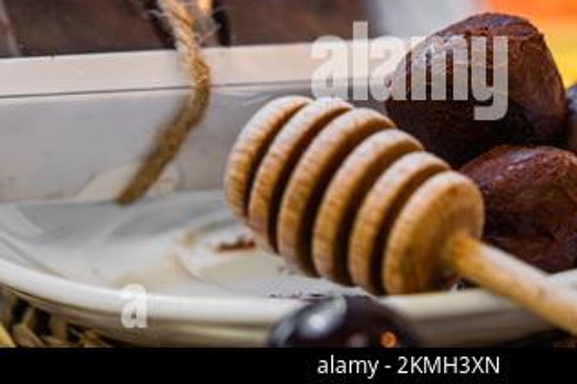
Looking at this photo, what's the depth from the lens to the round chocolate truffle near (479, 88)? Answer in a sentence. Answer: From the look of it, the round chocolate truffle near (479, 88) is 31.9 cm from the camera.
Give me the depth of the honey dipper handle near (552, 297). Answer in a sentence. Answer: The estimated depth of the honey dipper handle near (552, 297) from the camera is 28.2 cm.
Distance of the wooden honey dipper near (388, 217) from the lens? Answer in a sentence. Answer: Seen from the camera, the wooden honey dipper near (388, 217) lies at a depth of 28.9 cm.
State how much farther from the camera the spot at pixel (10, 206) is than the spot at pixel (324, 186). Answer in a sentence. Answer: The depth of the spot at pixel (10, 206) exceeds that of the spot at pixel (324, 186) by 6.3 cm.
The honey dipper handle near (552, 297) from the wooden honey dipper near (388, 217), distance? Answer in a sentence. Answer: The direct distance between the honey dipper handle near (552, 297) and the wooden honey dipper near (388, 217) works out to 2.9 cm.
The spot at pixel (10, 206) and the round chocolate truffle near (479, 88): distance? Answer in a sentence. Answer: A straight line from the spot at pixel (10, 206) to the round chocolate truffle near (479, 88) would be 10.3 cm long.
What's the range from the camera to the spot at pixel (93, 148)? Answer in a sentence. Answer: Seen from the camera, the spot at pixel (93, 148) lies at a depth of 36.0 cm.
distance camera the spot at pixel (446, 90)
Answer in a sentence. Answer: In camera coordinates, the spot at pixel (446, 90) has a depth of 32.0 cm.
